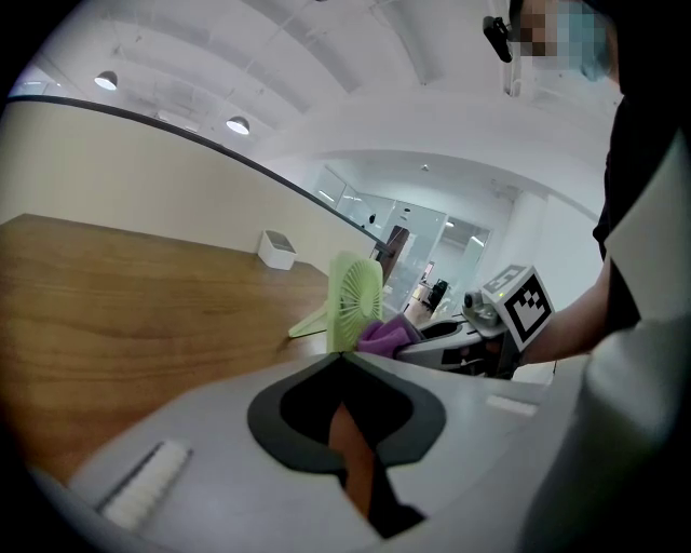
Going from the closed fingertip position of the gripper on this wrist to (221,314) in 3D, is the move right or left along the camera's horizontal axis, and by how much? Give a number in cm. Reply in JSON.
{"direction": "left", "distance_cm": 17.9}

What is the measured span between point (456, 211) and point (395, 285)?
6.583 ft

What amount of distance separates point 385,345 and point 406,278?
3.466 m

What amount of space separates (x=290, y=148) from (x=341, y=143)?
5.044 feet

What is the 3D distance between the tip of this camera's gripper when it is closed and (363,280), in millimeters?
115

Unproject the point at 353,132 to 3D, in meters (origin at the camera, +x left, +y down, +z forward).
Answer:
(-0.186, -2.146, 1.994)

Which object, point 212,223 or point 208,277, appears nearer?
point 208,277

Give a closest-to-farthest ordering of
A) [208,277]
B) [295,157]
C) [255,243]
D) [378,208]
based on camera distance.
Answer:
[208,277] < [255,243] < [295,157] < [378,208]

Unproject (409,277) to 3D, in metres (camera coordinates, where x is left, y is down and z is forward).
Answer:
(-1.472, 0.065, 3.339)

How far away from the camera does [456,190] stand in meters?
2.647

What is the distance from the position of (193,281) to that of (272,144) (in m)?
5.019

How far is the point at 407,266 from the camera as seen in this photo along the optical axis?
3.376 meters

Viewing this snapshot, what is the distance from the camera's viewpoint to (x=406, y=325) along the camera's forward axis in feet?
0.638

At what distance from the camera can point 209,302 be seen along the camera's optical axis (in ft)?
0.673

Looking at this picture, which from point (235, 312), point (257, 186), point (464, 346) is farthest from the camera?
point (257, 186)

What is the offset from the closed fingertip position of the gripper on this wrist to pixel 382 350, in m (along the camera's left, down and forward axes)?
(-0.042, 0.040, 0.074)

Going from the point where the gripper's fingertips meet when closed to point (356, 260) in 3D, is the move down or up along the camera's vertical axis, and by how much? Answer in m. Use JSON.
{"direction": "up", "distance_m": 0.070}

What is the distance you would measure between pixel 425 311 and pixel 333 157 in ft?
12.415

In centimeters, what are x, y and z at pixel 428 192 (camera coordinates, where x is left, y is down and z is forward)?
(-183.9, -172.5, 299.8)

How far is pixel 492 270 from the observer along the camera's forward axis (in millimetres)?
2106

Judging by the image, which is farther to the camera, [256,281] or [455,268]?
[455,268]

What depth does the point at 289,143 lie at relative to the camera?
297.9cm

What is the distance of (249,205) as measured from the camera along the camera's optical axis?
437 mm

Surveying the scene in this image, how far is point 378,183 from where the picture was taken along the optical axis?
3.630 meters

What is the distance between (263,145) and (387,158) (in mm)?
4058

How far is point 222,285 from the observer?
262 millimetres

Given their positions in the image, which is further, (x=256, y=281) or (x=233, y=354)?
(x=256, y=281)
